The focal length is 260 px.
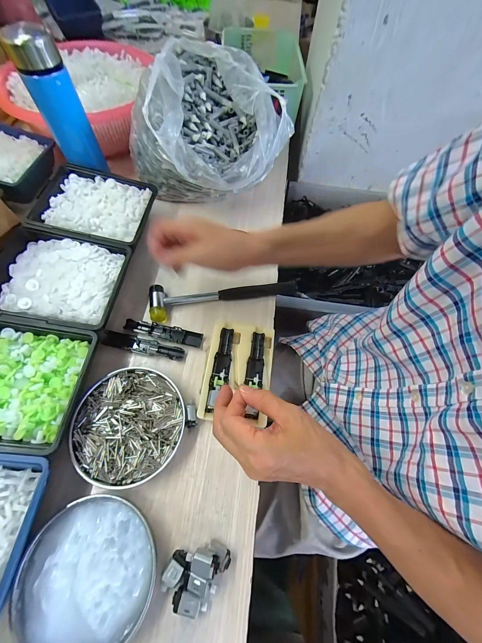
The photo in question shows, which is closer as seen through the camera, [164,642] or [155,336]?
[164,642]

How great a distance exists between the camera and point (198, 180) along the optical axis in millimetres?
416

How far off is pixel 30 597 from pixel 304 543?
0.340 meters

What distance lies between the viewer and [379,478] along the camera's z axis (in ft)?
1.040

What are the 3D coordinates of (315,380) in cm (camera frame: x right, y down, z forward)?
(13.1, 10.4, 45.0)

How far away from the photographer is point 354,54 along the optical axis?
1.499 ft

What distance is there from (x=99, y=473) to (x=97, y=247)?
30.6 cm

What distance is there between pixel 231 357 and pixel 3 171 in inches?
21.20

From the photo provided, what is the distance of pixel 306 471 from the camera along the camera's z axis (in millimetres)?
220

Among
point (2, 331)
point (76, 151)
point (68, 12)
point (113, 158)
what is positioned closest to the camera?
point (2, 331)

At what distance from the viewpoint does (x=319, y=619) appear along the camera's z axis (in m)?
0.507

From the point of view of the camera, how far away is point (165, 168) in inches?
17.21

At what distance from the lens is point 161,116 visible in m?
0.399

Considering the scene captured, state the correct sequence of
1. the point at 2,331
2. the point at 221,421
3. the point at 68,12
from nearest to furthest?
the point at 221,421 → the point at 2,331 → the point at 68,12

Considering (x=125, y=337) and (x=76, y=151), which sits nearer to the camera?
(x=125, y=337)

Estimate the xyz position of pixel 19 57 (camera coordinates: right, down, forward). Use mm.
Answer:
(-294, -350, 341)

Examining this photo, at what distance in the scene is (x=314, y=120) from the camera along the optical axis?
0.553m

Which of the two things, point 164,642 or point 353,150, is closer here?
point 164,642

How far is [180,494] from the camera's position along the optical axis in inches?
12.07

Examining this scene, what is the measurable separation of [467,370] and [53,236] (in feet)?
1.764

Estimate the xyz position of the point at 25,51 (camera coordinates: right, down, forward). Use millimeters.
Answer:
(-285, -357, 340)

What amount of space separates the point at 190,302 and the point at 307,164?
1.574 ft

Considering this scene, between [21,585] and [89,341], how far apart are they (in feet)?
0.821
